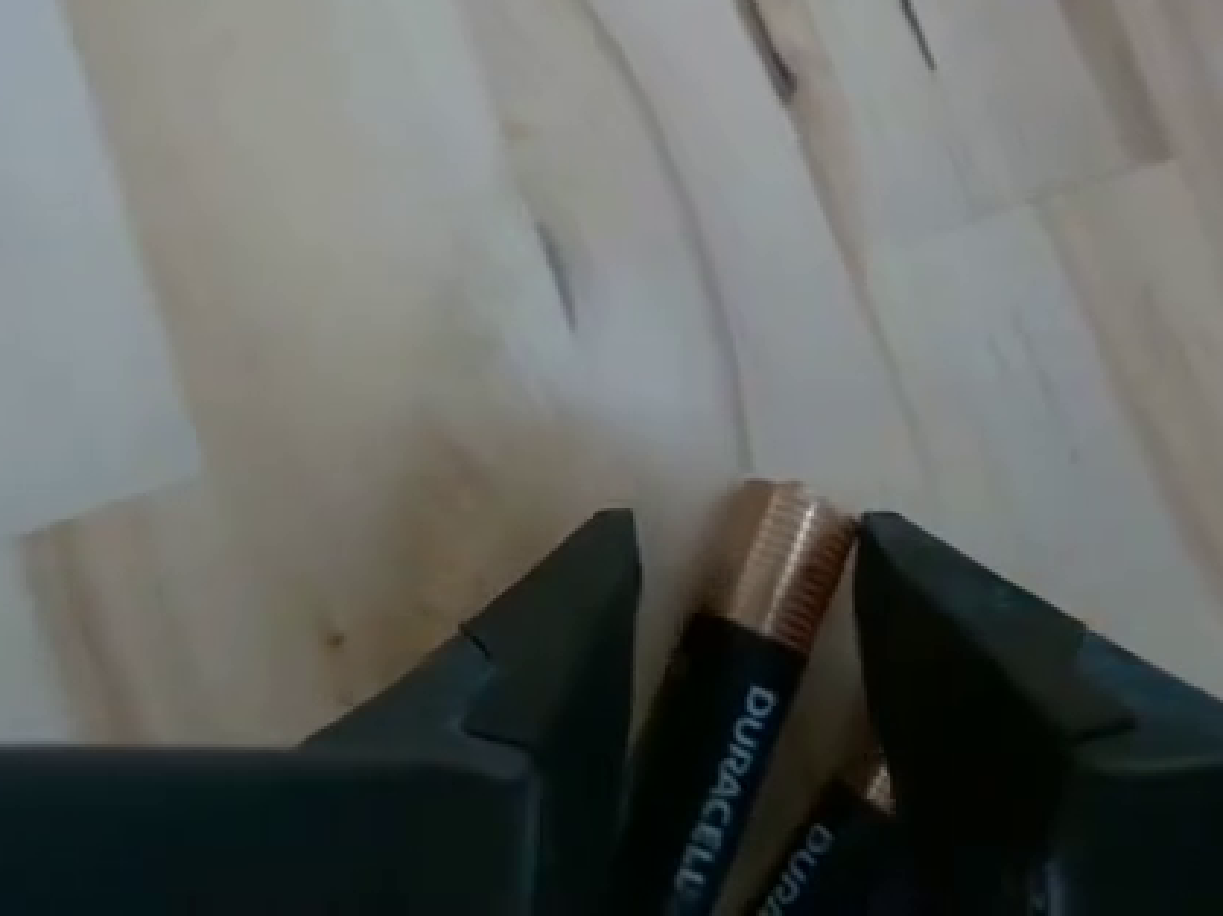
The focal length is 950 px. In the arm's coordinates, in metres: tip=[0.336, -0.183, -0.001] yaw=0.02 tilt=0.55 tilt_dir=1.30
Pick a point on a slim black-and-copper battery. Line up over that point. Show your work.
Slim black-and-copper battery: at (739, 654)
Spot straight below the gripper: (738, 556)
Gap right in the picture: about -0.002 m
Gap up in the picture: about -0.010 m
Picture right, in the arm's axes = (cos(yaw), sin(yaw)) = (cos(0.02), sin(0.02)) = (1.000, 0.020)
Picture up, in the arm's axes = (-sin(yaw), cos(yaw)) = (-0.020, 1.000)
Move = gap right * picture right + gap up * picture up = -0.002 * (1.000, 0.020) + (-0.010) * (-0.020, 1.000) = (-0.002, -0.010) m
Goal = tip + move = (0.336, -0.183) + (-0.002, -0.010) = (0.334, -0.193) m
Length of the move = sqrt((-0.002)^2 + (-0.010)^2) = 0.010 m
Lined up to begin with (within 0.02 m)? 0.010 < 0.02, so yes
